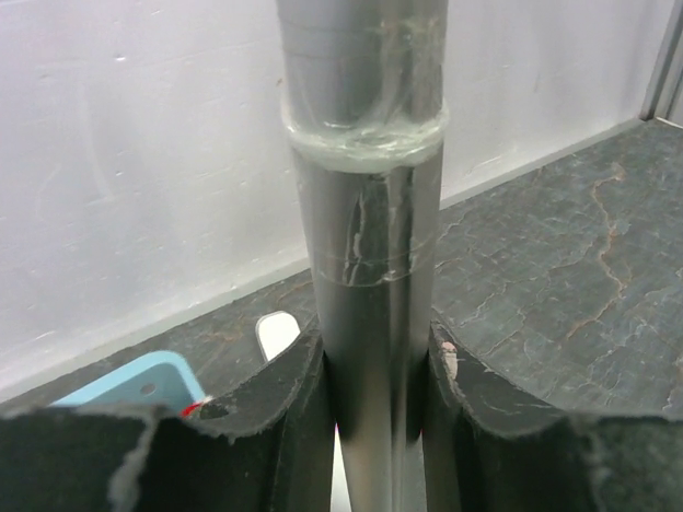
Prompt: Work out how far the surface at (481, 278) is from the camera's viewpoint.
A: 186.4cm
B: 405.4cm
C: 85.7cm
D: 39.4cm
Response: D

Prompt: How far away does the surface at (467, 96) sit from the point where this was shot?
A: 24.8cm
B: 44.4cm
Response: B

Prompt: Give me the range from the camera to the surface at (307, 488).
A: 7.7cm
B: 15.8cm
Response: A

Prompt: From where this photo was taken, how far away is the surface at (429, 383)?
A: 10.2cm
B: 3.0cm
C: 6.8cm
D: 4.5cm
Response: A

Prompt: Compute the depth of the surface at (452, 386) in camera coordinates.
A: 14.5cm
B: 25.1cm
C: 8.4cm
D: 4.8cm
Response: C

